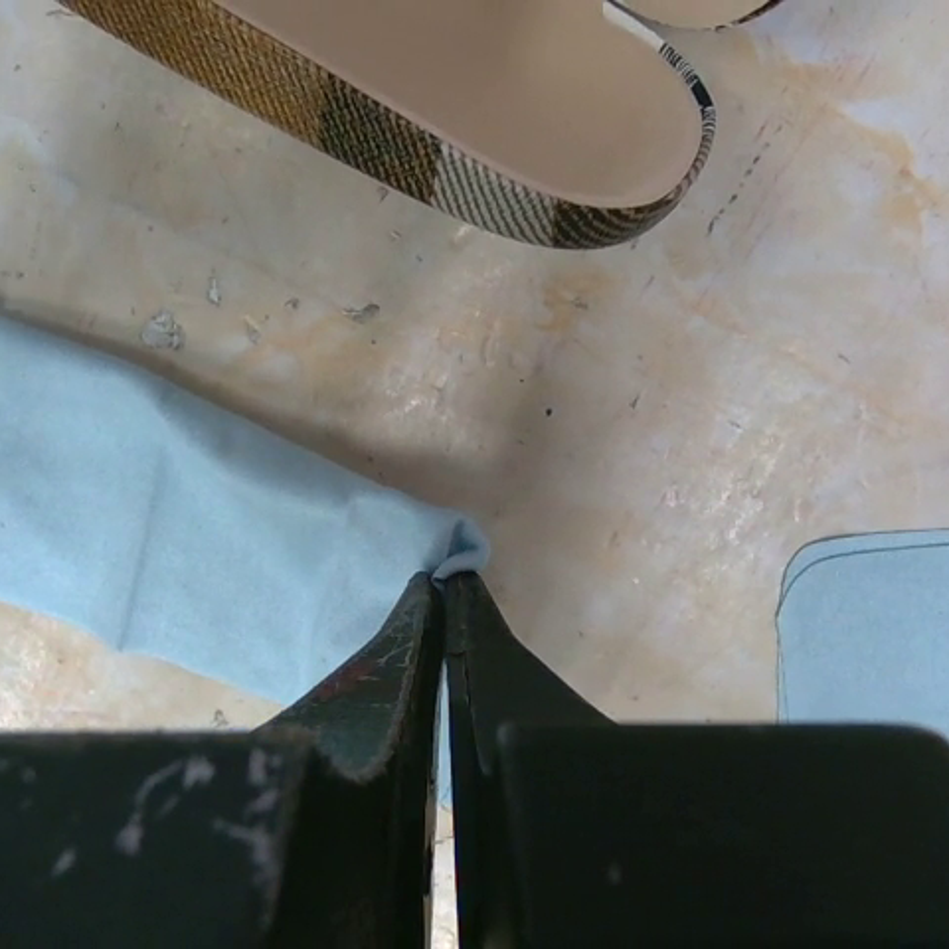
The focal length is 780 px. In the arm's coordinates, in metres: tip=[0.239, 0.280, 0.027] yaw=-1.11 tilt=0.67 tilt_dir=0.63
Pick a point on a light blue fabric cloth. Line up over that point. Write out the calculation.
Light blue fabric cloth: at (121, 509)
Going straight down, the gripper lands at: (462, 561)
Offset right in the picture ≈ -0.076 m
Offset up in the picture ≈ 0.009 m
Picture right, in the arm's axes = (cos(yaw), sin(yaw)) = (cos(-1.11), sin(-1.11)) = (0.445, -0.896)
Picture up, in the arm's axes = (-sin(yaw), cos(yaw)) = (0.896, 0.445)
Move = offset right × picture right + offset up × picture up = -0.076 × (0.445, -0.896) + 0.009 × (0.896, 0.445) = (-0.026, 0.072) m
New position = tip + move = (0.239, 0.280) + (-0.026, 0.072) = (0.213, 0.352) m
Length of the move = √((-0.026)² + 0.072²) = 0.077 m
Lined up before the move (within 0.02 m)? 0.077 ≥ 0.02, so no
